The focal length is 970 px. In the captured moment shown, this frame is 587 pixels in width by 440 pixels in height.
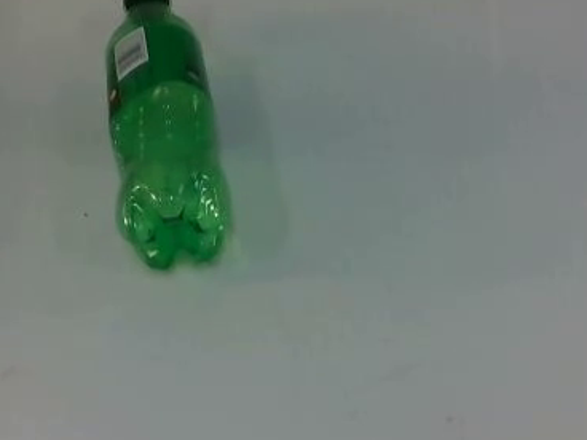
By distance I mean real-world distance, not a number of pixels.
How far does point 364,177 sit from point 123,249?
0.486ft

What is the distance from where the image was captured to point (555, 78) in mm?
640

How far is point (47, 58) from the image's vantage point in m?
0.69

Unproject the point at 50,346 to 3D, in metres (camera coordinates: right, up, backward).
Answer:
(-0.127, -0.066, -0.498)

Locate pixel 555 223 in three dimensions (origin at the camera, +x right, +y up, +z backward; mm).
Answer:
(143, -3, -547)

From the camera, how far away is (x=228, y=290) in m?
0.52

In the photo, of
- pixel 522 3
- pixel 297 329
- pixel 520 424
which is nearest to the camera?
pixel 520 424

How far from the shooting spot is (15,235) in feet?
1.84

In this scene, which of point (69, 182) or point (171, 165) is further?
point (69, 182)

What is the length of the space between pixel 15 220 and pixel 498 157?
0.29m

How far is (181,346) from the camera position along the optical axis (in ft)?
1.62

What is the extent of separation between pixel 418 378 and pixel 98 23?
1.259 feet

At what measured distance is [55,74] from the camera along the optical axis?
0.67 m

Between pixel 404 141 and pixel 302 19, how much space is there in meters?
0.15

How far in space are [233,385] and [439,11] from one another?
34.3cm

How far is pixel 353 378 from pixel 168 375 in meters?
0.09

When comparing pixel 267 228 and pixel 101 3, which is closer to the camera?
pixel 267 228

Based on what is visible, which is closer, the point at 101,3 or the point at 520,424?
the point at 520,424

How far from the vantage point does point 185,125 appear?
541 mm

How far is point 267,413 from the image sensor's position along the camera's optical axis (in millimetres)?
463

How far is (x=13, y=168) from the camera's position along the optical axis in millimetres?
603

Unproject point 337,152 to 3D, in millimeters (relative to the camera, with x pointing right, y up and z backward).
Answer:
(26, 41, -600)

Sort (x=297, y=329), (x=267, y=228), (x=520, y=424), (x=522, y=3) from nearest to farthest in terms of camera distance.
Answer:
1. (x=520, y=424)
2. (x=297, y=329)
3. (x=267, y=228)
4. (x=522, y=3)
